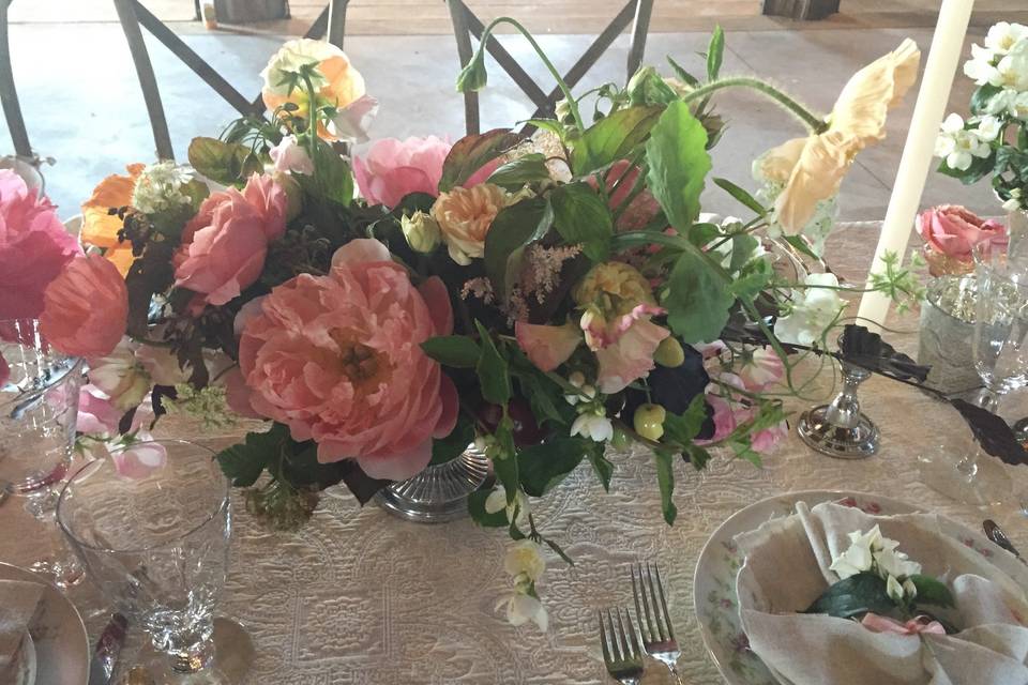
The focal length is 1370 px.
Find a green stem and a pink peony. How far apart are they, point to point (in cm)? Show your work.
Green stem: at (764, 91), depth ≈ 86.6 cm
Pink peony: at (354, 363), depth ≈ 88.3 cm
Offset across the image ≈ 31.3 cm
Depth offset = 88.3 − 86.6 = 1.7 cm
Straight-line distance = √(offset across the image² + depth offset²) = √(31.3² + 1.7²) = 31.3 cm
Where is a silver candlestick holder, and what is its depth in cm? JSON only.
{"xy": [842, 422], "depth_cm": 125.3}
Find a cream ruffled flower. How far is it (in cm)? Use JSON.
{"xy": [841, 137], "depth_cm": 81.9}
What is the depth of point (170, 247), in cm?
92.8
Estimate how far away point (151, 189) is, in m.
0.92
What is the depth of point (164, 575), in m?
0.94
